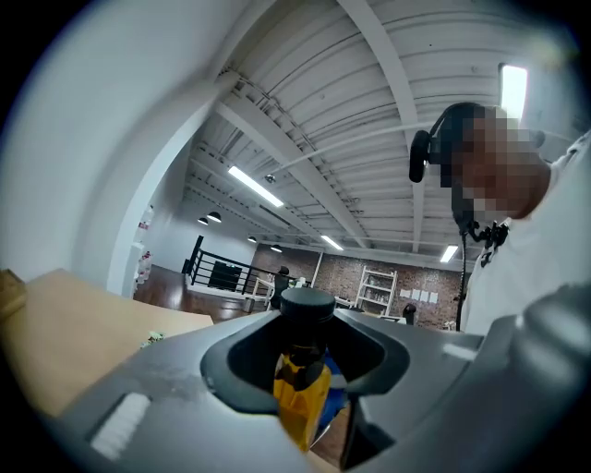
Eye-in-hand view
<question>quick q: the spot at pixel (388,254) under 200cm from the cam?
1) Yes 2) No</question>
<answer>2) No</answer>
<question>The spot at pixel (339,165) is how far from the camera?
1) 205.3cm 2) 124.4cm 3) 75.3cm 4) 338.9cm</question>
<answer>1) 205.3cm</answer>
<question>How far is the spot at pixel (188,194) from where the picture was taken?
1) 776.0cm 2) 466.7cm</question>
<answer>2) 466.7cm</answer>
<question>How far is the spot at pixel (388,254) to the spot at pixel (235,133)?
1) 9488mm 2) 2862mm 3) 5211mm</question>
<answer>3) 5211mm</answer>
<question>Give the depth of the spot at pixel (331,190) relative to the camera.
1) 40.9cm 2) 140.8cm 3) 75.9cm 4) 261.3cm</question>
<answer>4) 261.3cm</answer>
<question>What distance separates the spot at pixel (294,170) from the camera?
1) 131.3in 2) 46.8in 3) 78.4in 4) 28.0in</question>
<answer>3) 78.4in</answer>
